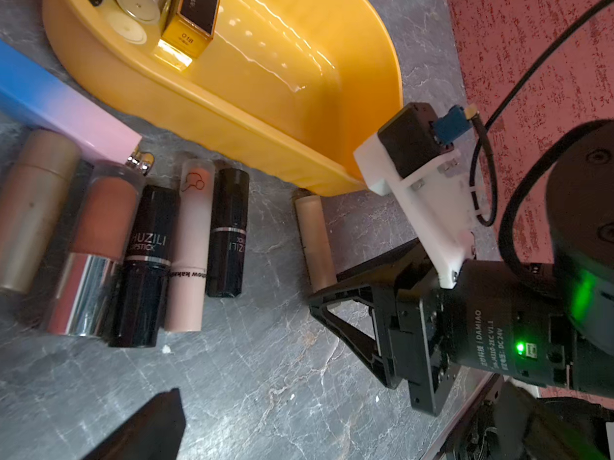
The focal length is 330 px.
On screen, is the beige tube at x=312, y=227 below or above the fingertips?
above
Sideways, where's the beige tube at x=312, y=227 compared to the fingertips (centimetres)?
left 2.2 centimetres
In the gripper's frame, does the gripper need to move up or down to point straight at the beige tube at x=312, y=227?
down
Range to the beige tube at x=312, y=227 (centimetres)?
26.0 centimetres
